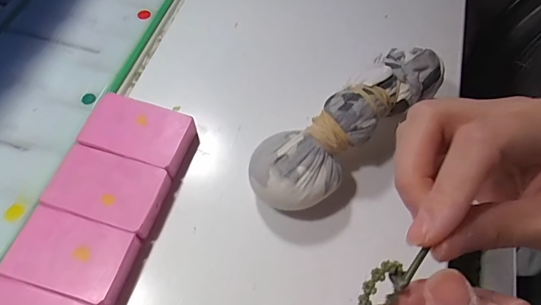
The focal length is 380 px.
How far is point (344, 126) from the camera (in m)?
0.235
